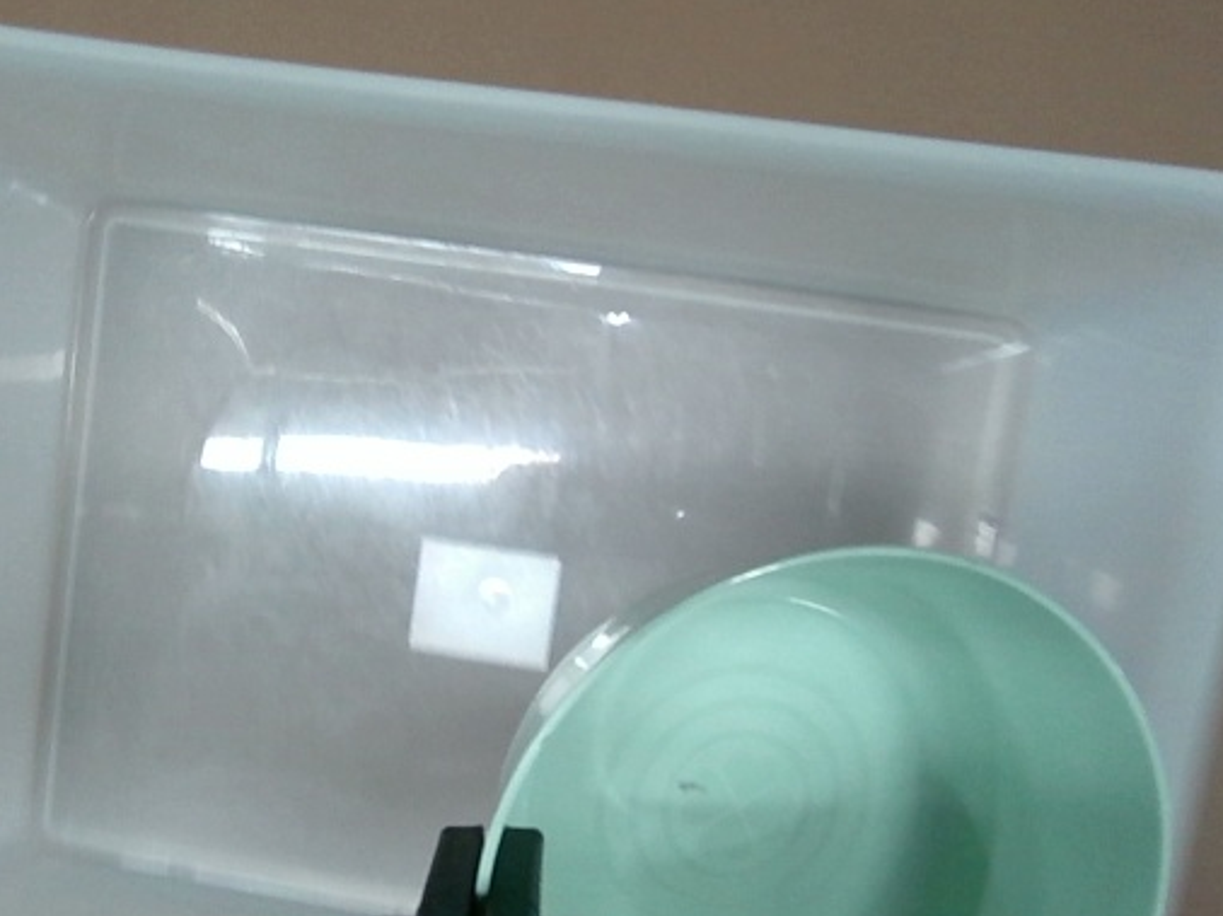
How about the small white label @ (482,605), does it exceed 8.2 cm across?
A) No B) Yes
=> A
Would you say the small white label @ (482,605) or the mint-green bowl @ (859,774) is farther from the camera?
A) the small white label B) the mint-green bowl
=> A
